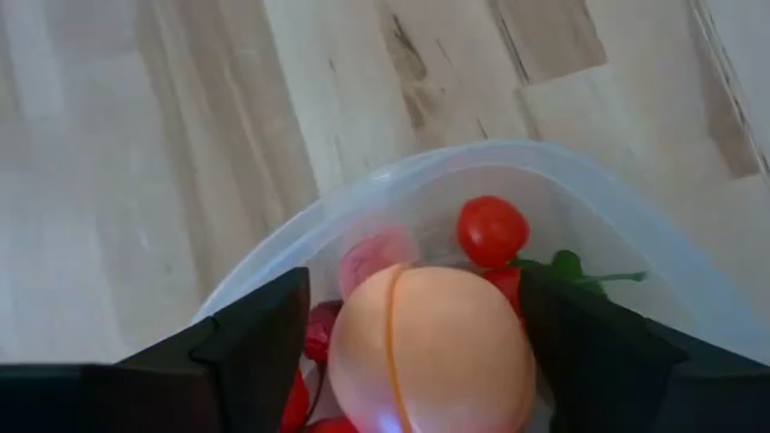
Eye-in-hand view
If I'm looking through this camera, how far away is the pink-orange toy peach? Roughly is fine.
0.09 m
